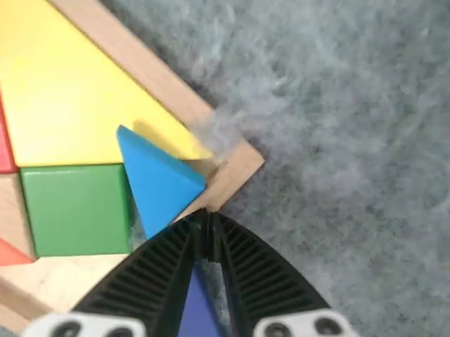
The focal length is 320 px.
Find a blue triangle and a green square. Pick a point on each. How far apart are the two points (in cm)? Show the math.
Blue triangle: pixel (164, 184), depth: about 11.1 cm
Green square: pixel (79, 206), depth: about 11.5 cm
Difference in the image plane: about 3.2 cm
Depth difference = 11.5 - 11.1 = 0.4 cm
Distance = sqrt(difference in the image plane^2 + depth difference^2) = sqrt(3.2^2 + 0.4^2) = 3.2 cm
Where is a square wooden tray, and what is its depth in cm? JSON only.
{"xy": [43, 287], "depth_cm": 13.3}
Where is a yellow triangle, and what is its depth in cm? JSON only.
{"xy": [67, 96], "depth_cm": 10.6}
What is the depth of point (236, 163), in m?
0.12
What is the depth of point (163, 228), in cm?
10.9
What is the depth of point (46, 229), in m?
0.12
